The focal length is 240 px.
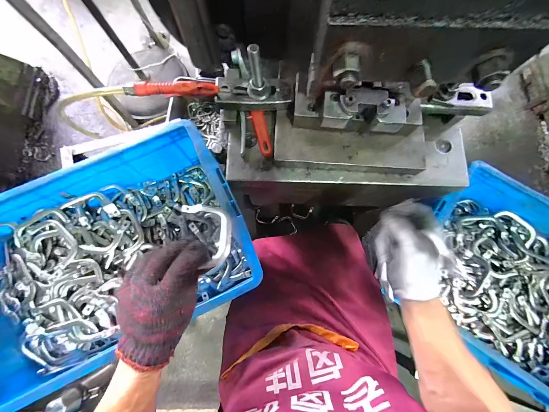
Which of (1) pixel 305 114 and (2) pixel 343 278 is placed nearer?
(1) pixel 305 114

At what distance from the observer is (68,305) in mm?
442

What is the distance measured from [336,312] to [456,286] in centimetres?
30.4

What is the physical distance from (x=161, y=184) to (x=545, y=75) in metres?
2.017

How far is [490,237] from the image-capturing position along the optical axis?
570 mm

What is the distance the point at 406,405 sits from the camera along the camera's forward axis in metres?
0.284

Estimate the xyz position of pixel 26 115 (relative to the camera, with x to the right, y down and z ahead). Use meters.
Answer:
(-1.347, -0.489, 1.297)

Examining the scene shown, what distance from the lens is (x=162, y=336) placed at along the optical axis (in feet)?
0.897

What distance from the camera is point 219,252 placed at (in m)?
0.308

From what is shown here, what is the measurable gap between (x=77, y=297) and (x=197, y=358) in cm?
79.9

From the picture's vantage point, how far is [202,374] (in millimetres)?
1054

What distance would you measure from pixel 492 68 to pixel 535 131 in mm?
1627

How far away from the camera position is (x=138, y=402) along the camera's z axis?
10.89 inches

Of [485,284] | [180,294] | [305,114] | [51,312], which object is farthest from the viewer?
[485,284]

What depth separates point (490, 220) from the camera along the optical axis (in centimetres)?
57.7

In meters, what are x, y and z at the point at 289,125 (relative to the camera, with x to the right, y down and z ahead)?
(0.026, -0.141, 0.422)

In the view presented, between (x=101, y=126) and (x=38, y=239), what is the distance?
1.155 metres

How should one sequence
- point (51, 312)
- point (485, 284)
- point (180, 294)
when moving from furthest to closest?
1. point (485, 284)
2. point (51, 312)
3. point (180, 294)

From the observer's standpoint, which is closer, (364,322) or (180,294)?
(180,294)

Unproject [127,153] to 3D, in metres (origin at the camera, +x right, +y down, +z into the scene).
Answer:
(-0.289, -0.103, 0.470)

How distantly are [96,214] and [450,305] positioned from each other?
81.6 centimetres

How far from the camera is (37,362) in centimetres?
44.7

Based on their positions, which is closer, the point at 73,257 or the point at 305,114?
the point at 305,114
